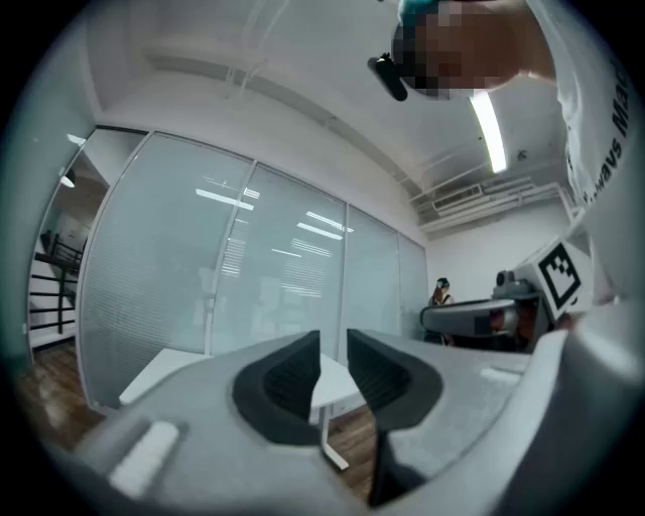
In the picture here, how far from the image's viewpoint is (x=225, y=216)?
1103 mm

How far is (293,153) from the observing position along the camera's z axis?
1605 mm

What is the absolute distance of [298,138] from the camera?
168.3cm

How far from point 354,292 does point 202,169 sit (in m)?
1.999

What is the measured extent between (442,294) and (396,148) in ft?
8.238

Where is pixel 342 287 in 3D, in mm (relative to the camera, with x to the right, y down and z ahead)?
(182, 339, 1653)

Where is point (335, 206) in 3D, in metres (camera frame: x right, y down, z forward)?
(0.115, -0.629, 1.812)

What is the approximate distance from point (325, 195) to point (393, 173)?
6.209ft

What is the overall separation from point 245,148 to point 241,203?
673 millimetres

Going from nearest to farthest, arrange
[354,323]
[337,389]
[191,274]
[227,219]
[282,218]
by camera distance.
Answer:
[337,389], [191,274], [227,219], [282,218], [354,323]

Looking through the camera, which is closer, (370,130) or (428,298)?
(370,130)

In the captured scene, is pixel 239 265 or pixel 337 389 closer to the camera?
pixel 337 389

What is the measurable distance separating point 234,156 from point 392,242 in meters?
2.391

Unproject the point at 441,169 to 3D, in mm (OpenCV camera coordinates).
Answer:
(2145, -1617, 2175)

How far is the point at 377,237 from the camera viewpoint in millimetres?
2133

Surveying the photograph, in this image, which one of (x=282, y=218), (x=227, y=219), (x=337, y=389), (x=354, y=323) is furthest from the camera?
(x=354, y=323)

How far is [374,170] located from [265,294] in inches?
103.39

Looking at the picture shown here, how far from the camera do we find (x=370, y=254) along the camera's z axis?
1.991m

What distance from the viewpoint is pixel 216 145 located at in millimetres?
1100

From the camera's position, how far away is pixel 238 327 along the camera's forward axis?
102.5cm

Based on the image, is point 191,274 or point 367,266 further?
point 367,266

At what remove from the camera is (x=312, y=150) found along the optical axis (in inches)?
69.73

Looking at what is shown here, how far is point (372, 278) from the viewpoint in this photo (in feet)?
6.366
